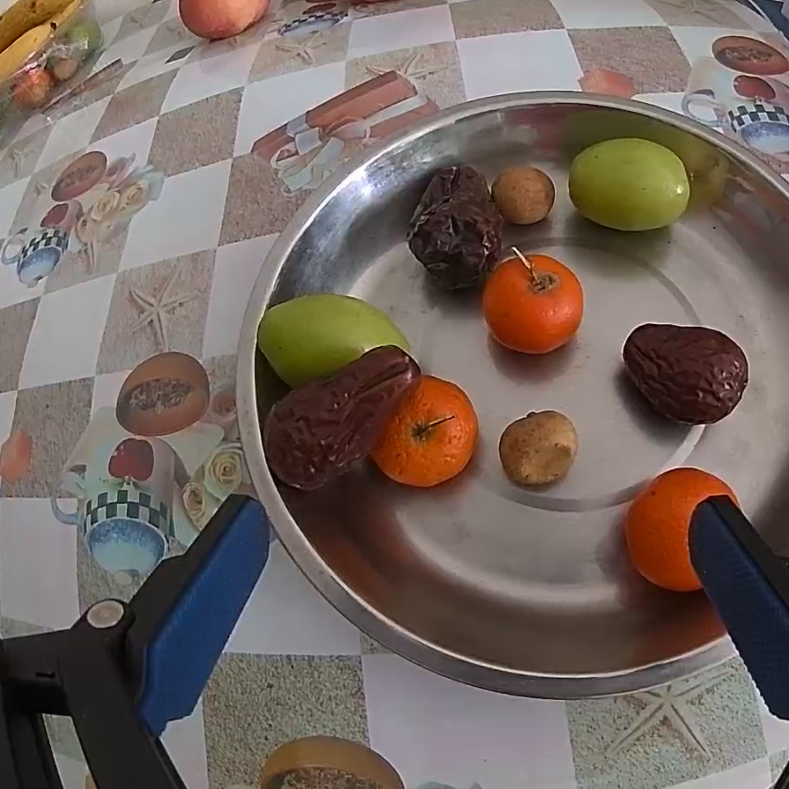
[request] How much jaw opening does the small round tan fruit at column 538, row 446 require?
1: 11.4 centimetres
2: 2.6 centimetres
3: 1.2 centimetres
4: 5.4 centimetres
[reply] 2: 2.6 centimetres
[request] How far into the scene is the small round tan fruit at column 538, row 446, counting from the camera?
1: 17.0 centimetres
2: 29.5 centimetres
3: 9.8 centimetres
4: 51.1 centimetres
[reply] 1: 17.0 centimetres
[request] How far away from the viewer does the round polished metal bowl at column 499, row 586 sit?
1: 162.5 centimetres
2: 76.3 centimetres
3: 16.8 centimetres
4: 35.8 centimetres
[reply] 3: 16.8 centimetres
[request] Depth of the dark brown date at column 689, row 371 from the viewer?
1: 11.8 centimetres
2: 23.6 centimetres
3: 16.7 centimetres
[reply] 3: 16.7 centimetres
